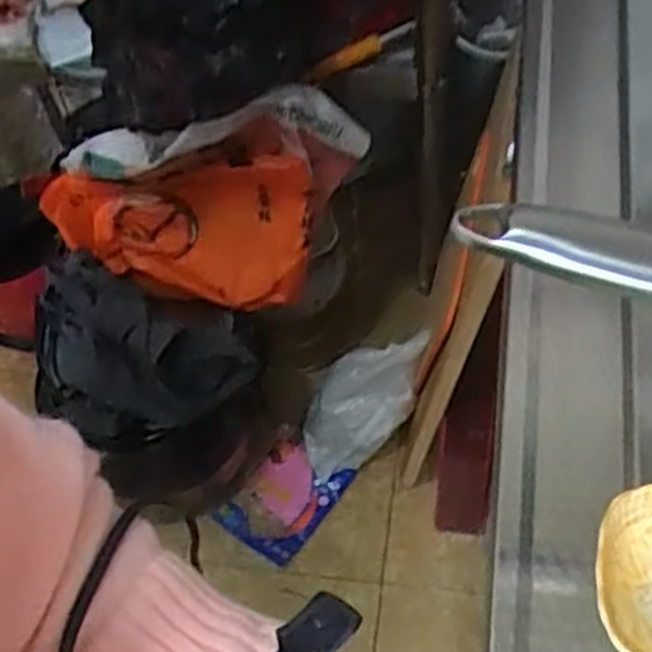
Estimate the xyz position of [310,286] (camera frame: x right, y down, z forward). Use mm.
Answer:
(-22, -54, 1259)

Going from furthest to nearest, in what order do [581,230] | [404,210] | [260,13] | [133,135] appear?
[404,210] > [133,135] > [260,13] > [581,230]

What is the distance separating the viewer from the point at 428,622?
1208mm

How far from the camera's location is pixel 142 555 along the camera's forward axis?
0.339 metres

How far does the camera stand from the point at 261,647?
1.092ft

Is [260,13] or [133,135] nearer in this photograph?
[260,13]

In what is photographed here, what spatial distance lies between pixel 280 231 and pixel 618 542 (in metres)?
0.800

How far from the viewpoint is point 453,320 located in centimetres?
100.4

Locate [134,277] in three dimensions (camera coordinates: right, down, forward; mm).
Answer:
(-263, -65, 1243)

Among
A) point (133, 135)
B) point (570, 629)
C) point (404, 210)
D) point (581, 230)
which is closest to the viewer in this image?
point (581, 230)

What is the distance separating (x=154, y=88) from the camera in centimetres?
108.0

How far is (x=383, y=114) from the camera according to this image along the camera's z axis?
1314 mm

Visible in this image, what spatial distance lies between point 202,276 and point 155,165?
0.601 feet

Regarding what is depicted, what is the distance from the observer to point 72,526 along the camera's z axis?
32.1 centimetres

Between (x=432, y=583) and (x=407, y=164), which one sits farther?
(x=407, y=164)

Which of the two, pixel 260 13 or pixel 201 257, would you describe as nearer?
pixel 260 13

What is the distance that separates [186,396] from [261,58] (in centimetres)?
40.6

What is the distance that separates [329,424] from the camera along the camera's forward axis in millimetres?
1292

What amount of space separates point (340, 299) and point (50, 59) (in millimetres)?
507

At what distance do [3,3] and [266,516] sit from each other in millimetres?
808

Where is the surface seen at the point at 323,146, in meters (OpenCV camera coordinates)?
(-0.003, -0.216, 1.100)

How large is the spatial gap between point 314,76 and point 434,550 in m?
0.662

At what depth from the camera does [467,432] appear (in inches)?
42.89
